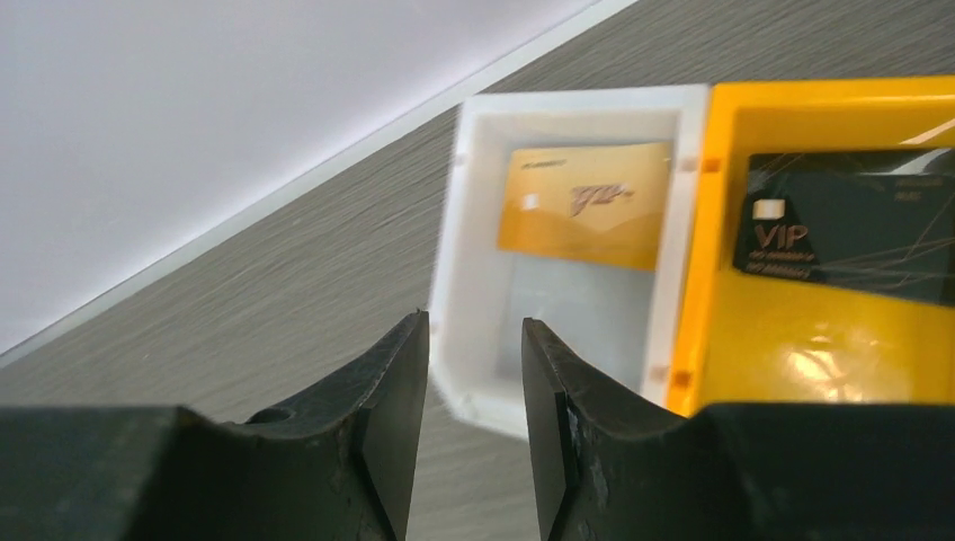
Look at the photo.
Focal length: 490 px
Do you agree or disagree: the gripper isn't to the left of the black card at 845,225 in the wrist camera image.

disagree

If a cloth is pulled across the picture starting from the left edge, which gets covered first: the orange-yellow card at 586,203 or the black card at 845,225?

the orange-yellow card

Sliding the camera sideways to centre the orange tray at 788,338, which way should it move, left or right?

right

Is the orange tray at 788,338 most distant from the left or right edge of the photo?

left

